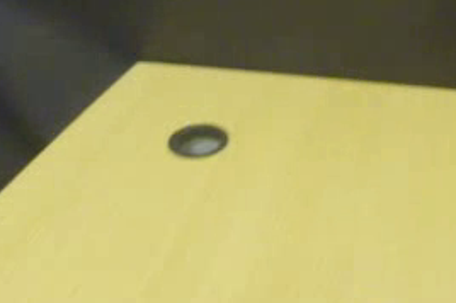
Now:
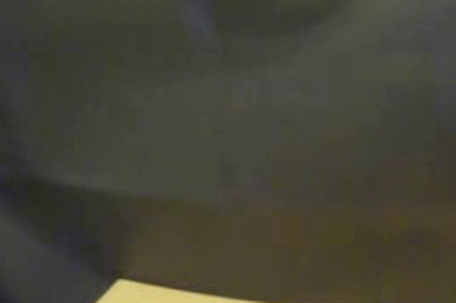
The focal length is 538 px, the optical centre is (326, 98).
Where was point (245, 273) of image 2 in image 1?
[289, 39]
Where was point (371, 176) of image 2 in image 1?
out of view
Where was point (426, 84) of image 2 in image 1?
out of view
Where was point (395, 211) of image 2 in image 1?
out of view
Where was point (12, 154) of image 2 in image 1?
out of view
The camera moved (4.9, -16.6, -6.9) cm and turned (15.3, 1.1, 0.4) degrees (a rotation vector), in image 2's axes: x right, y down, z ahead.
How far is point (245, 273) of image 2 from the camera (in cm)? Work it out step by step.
Match in image 1: (289, 39)
Lens distortion: too large to triangulate
Estimated depth: about 63.5 cm
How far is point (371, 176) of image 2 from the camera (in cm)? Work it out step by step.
Match in image 1: out of view, so can't triangulate
Estimated depth: about 57.6 cm
